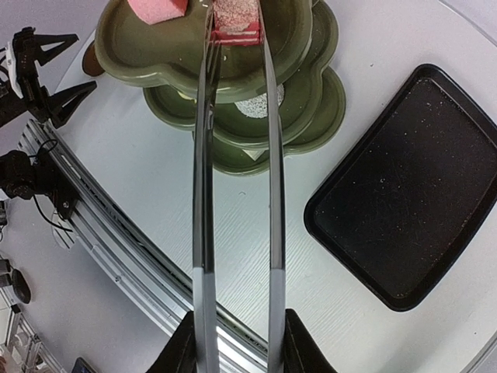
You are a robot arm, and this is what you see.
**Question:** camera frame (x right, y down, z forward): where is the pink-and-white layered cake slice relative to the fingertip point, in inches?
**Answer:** -0.1, -5.8, 1.5

